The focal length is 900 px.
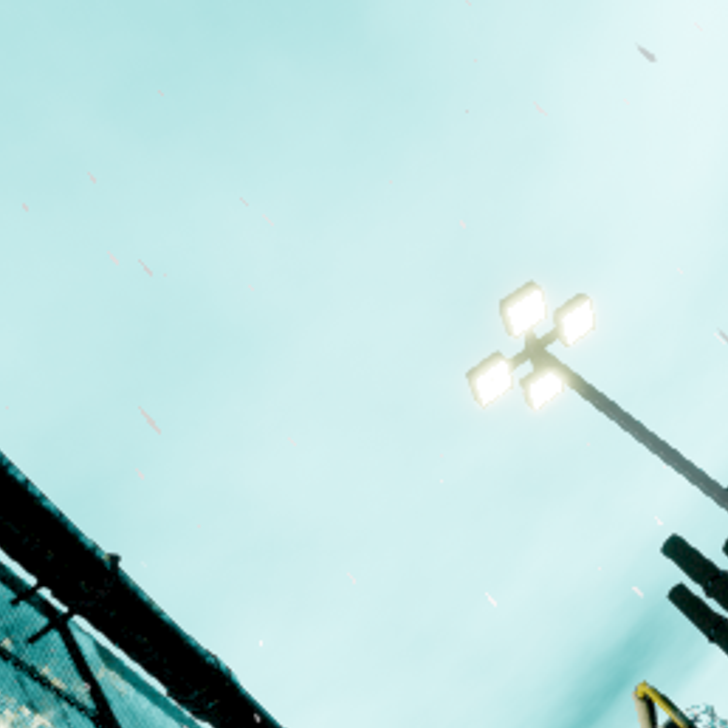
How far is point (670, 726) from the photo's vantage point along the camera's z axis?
259cm

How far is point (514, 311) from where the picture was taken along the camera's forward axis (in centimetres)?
1364

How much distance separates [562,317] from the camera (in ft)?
46.7

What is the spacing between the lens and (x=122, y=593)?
1772 centimetres

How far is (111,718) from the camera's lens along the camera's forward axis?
17469 mm

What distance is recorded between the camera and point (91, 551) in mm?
17066
